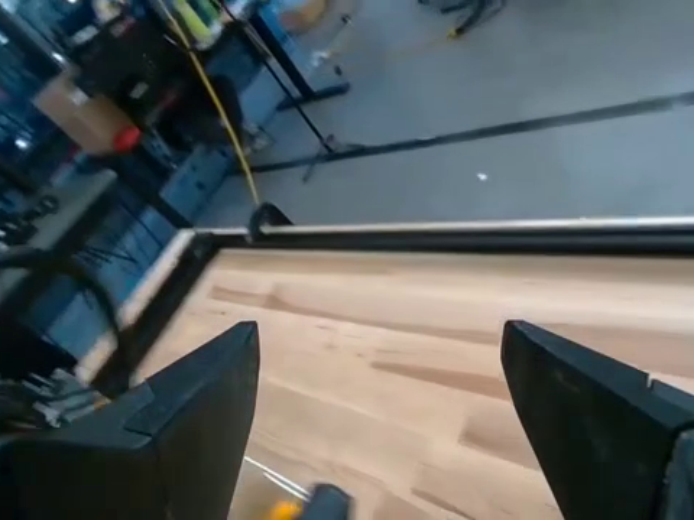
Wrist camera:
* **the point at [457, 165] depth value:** 2.14 meters
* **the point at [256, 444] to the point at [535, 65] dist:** 2.38 meters
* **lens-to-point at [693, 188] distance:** 1.43 meters
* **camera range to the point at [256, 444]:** 0.48 meters
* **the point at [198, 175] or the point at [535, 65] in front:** the point at [535, 65]
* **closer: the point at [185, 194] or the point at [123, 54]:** the point at [123, 54]
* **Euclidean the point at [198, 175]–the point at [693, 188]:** 3.07 meters
